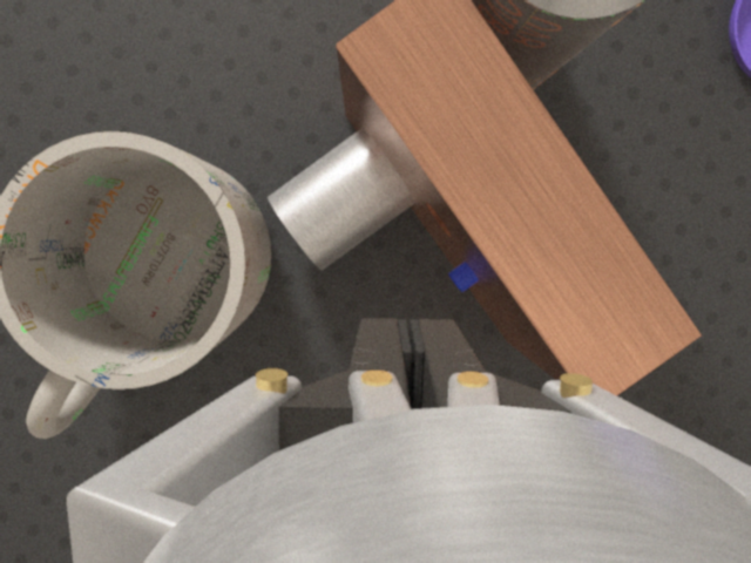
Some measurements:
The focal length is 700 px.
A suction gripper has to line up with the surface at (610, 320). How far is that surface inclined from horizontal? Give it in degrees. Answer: About 0 deg
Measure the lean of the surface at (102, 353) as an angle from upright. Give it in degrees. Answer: About 0 deg
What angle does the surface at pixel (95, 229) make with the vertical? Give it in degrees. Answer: About 89 deg
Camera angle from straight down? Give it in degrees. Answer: About 5 deg
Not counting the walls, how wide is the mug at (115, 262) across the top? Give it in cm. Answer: About 7.5 centimetres
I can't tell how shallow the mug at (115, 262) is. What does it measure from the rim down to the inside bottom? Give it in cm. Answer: About 6.9 centimetres
